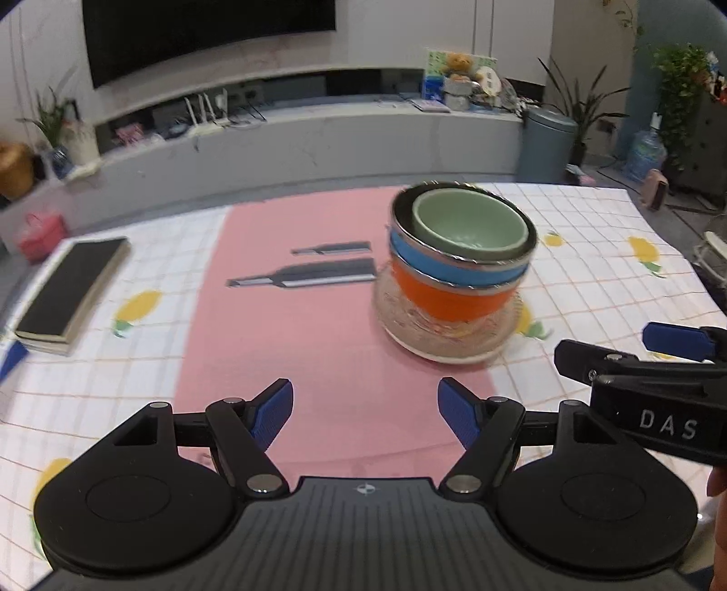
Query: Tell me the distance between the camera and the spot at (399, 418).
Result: The range from the camera to the spot at (399, 418) is 26.3 cm.
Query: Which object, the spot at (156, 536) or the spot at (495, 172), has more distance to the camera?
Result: Out of the spot at (156, 536) and the spot at (495, 172), the one further from the camera is the spot at (495, 172).
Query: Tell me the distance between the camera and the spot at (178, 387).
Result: Measured from the camera, the spot at (178, 387) is 28.0 cm away.
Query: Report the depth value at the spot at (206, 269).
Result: The camera is separated from the spot at (206, 269) by 40.1 cm.
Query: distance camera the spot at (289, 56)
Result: The camera is separated from the spot at (289, 56) by 124.0 cm.
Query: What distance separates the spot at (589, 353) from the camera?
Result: The distance from the camera to the spot at (589, 353) comes out to 12.5 cm.
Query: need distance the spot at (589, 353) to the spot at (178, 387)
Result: A string stretched from the spot at (589, 353) to the spot at (178, 387) would measure 32.1 cm.
